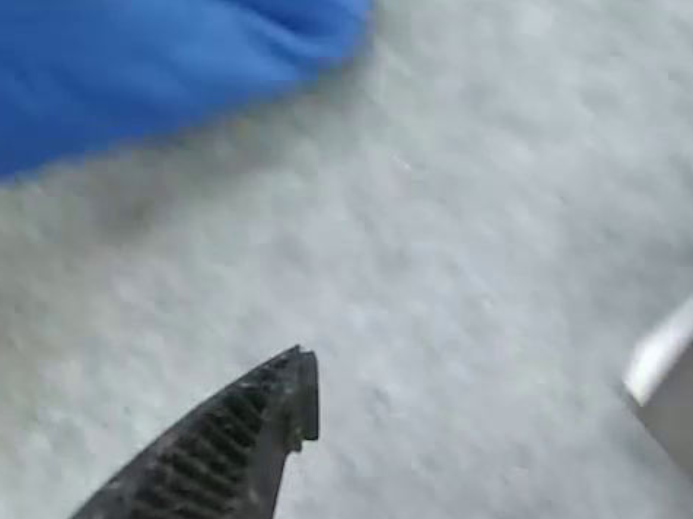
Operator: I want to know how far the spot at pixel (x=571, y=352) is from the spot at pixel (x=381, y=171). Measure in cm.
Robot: 9 centimeters
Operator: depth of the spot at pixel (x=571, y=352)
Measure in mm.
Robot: 226 millimeters
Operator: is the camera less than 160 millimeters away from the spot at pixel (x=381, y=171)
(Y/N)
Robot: N
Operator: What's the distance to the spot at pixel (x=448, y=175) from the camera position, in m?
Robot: 0.21 meters
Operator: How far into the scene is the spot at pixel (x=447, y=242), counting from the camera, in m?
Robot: 0.21 meters
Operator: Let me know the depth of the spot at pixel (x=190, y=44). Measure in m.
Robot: 0.18 meters
